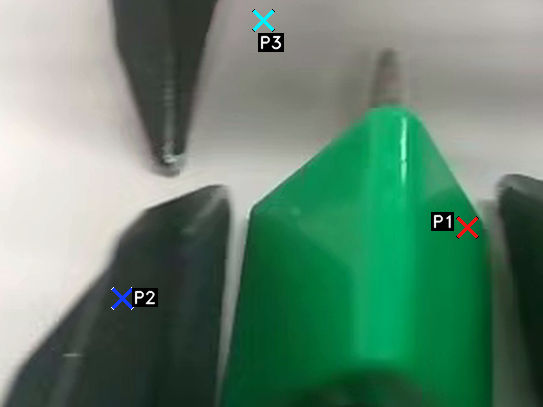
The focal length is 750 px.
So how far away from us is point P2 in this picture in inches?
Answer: 3in
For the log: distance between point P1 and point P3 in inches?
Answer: 2in
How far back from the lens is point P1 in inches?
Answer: 3in
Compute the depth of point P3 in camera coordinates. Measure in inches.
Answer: 5in
